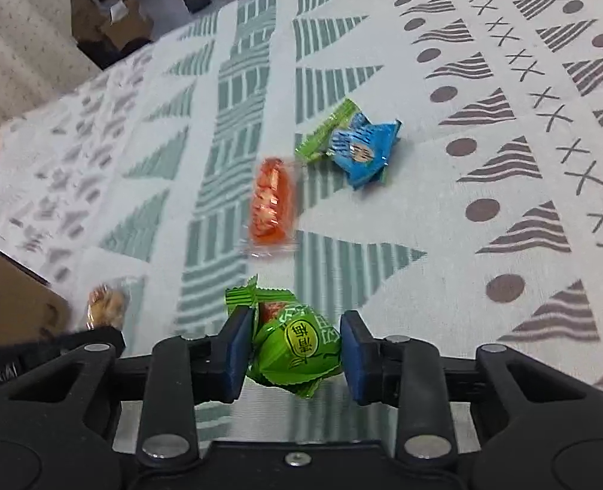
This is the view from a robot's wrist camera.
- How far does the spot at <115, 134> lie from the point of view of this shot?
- 45.7 cm
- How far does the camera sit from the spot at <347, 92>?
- 31.1 cm
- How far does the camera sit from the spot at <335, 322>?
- 21.7 cm
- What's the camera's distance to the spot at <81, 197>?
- 41.6 cm
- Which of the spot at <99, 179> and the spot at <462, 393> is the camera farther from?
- the spot at <99, 179>
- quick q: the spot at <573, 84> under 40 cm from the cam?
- yes
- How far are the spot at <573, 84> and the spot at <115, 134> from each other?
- 44.3 cm
